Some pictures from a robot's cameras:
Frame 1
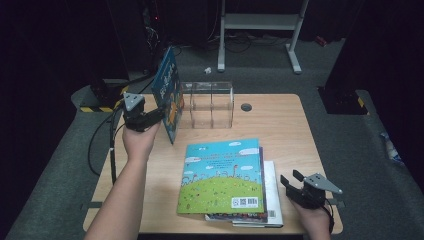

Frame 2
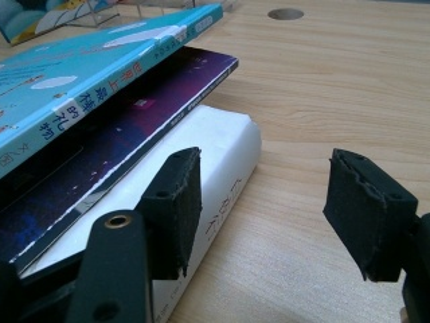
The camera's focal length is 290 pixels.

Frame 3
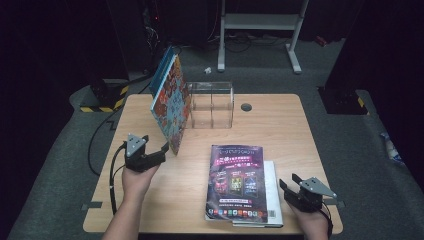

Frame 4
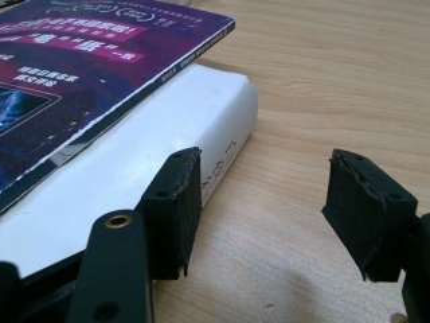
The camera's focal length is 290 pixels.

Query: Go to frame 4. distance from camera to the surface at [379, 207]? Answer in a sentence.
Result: From the look of it, the surface at [379, 207] is 2.7 inches from the camera.
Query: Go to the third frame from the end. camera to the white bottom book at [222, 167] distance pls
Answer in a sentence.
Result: Seen from the camera, the white bottom book at [222, 167] lies at a depth of 5.8 inches.
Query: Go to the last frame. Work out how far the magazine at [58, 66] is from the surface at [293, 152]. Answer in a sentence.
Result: The Euclidean distance from the magazine at [58, 66] to the surface at [293, 152] measures 5.3 inches.
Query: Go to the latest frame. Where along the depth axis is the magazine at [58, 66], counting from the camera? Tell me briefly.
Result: The scene depth at the magazine at [58, 66] is 6.1 inches.
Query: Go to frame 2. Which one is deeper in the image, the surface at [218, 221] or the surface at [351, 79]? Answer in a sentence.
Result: In terms of distance to the camera, between the surface at [351, 79] and the surface at [218, 221] the larger belongs to the surface at [351, 79].
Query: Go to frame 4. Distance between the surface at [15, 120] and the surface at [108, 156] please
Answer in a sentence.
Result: The surface at [15, 120] and the surface at [108, 156] are 1.7 inches apart.
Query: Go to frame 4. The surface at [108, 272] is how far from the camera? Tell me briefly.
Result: The surface at [108, 272] sits 2.2 inches from the camera.
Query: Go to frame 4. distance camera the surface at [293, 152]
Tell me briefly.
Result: The depth of the surface at [293, 152] is 6.7 inches.
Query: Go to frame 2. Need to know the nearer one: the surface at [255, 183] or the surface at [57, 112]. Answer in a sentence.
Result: The surface at [255, 183] and the surface at [57, 112] differ in depth, and the closer of them is the surface at [57, 112].
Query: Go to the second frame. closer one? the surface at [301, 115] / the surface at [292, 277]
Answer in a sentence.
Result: Weighing the surface at [301, 115] against the surface at [292, 277] for camera distance, the nearer is the surface at [292, 277].
